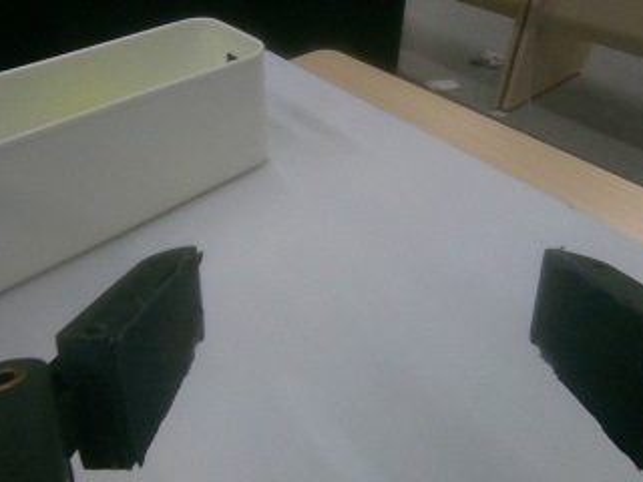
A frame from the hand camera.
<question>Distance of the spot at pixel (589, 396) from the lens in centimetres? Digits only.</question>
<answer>8.3</answer>
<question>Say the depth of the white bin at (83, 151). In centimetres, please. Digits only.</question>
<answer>26.0</answer>
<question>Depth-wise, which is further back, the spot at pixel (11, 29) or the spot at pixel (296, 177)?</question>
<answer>spot at pixel (11, 29)</answer>
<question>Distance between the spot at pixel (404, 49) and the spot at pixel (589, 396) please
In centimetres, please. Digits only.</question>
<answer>227.9</answer>
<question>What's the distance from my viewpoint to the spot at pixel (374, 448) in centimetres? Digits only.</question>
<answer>20.9</answer>
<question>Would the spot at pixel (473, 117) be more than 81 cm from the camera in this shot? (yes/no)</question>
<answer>No.</answer>
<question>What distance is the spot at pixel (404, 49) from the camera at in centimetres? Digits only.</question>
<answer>211.6</answer>
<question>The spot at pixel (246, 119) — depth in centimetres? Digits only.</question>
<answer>32.8</answer>
